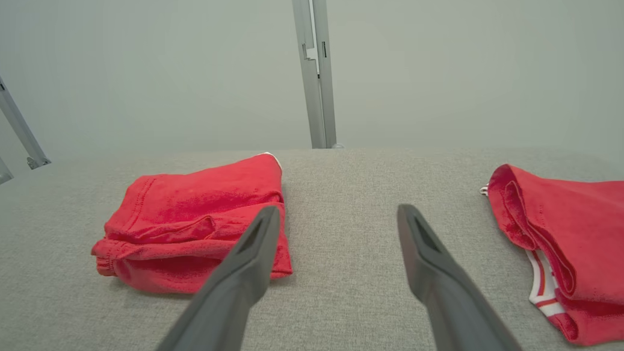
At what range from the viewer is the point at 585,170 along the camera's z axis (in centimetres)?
37.3

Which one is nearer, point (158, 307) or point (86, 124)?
point (158, 307)

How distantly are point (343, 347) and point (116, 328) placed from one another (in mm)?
184

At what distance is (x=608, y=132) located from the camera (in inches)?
26.16

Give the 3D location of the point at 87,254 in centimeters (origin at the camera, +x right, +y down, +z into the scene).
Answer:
(-23.9, 8.4, 31.8)

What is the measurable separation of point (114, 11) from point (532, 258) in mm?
1004

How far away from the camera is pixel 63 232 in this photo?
0.36 metres

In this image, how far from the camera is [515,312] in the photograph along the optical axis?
203 millimetres

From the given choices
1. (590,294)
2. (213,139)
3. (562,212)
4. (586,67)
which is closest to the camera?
(590,294)

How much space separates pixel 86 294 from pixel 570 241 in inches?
16.21

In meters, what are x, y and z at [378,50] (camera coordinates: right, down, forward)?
(0.156, -0.293, 0.703)

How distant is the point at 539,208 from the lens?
24.4cm

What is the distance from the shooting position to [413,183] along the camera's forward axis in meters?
0.36

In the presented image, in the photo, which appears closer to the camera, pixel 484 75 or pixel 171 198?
pixel 171 198

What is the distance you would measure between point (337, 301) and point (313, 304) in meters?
0.02

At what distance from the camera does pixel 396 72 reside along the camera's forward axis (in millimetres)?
716

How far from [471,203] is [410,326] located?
17.1cm

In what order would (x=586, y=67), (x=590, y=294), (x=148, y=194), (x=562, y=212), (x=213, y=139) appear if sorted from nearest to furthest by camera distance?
(x=590, y=294), (x=562, y=212), (x=148, y=194), (x=586, y=67), (x=213, y=139)

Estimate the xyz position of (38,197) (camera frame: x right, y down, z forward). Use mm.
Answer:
(-421, 33, 462)

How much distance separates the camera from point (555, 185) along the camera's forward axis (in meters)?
0.27

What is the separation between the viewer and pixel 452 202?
32.2 cm

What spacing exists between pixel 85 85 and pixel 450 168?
1.03m

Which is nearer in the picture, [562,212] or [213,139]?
[562,212]
